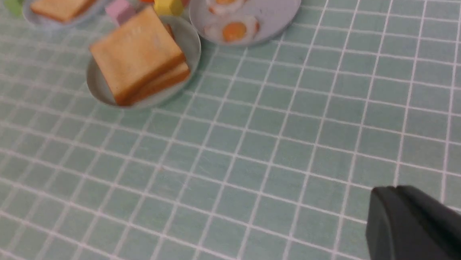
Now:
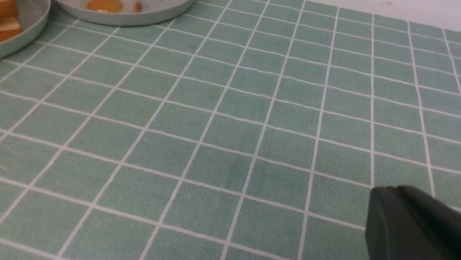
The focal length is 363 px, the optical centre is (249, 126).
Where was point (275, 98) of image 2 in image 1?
[368, 99]
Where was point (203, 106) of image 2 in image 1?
[315, 114]
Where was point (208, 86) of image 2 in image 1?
[317, 95]
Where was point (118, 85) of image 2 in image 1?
[256, 102]
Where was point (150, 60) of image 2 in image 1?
[273, 77]
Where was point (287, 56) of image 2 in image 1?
[378, 54]
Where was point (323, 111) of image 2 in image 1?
[408, 108]
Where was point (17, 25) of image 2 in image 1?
[186, 67]
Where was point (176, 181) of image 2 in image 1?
[305, 174]
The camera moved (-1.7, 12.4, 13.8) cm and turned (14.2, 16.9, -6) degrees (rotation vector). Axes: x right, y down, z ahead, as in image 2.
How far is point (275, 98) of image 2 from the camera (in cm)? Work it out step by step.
In image 1: (368, 99)
Lens distortion: small
Without the rotation = (368, 99) rotated by (-14.2, -16.9, 6) degrees = (255, 196)
Parallax in y = 196 - 98 = 98 px
Pixels from centre = 196 - 126 = 70 px
Depth = (focal length · move down - pixels from centre · move ahead) / parallax = (363 · 12.4 - 70 · 13.8) / 98 = (4501.2 - 966) / 98 = 3535.2 / 98 = 36.1 cm
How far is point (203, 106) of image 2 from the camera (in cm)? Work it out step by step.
In image 1: (315, 114)
Lens distortion: small
Without the rotation = (315, 114) rotated by (-14.2, -16.9, 6) degrees = (203, 207)
Parallax in y = 207 - 106 = 101 px
Pixels from centre = 207 - 126 = 81 px
Depth = (focal length · move down - pixels from centre · move ahead) / parallax = (363 · 12.4 - 81 · 13.8) / 101 = (4501.2 - 1117.8) / 101 = 3383.4 / 101 = 33.5 cm
